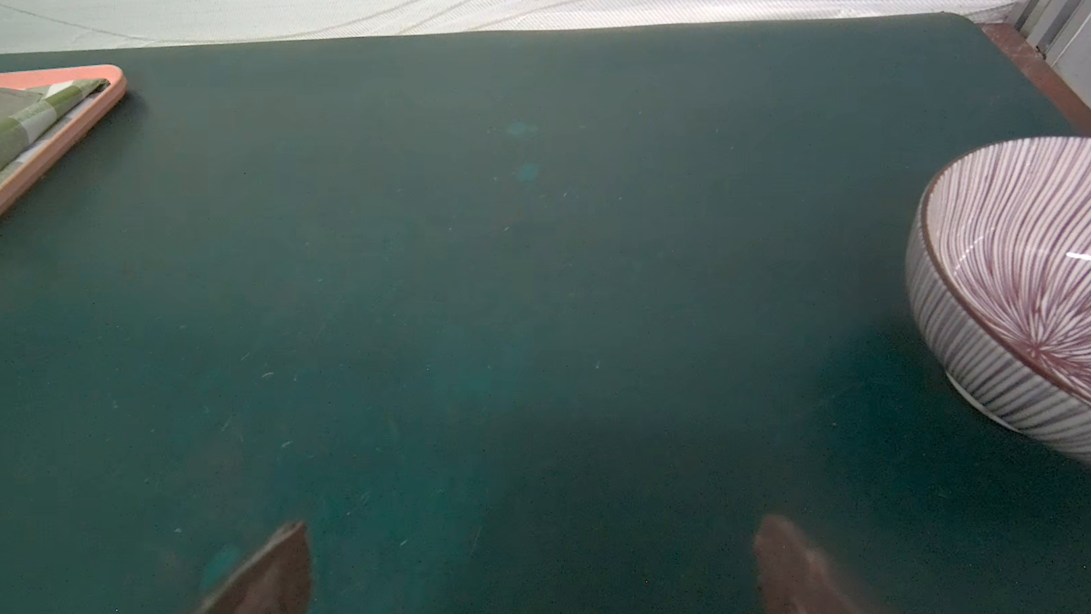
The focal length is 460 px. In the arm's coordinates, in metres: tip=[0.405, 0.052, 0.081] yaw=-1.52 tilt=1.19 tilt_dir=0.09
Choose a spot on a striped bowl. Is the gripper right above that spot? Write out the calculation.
Striped bowl: at (1043, 300)
Where the gripper would land: (544, 611)
Gap right in the image ~ 0.197 m
Gap up in the image ~ 0.090 m
Image right, in the arm's axes = (cos(yaw), sin(yaw)) = (cos(-1.52), sin(-1.52)) = (0.051, -0.999)
Image up, in the arm's axes = (-sin(yaw), cos(yaw)) = (0.999, 0.051)
Move = gap right * image right + gap up * image up = 0.197 * (0.051, -0.999) + 0.090 * (0.999, 0.051) = (0.100, -0.192) m
New position = tip + move = (0.405, 0.052) + (0.100, -0.192) = (0.505, -0.140) m
Length of the move = sqrt(0.100**2 + (-0.192)**2) = 0.216 m
Lined up (within 0.02 m)? 0.216 >= 0.02, so no
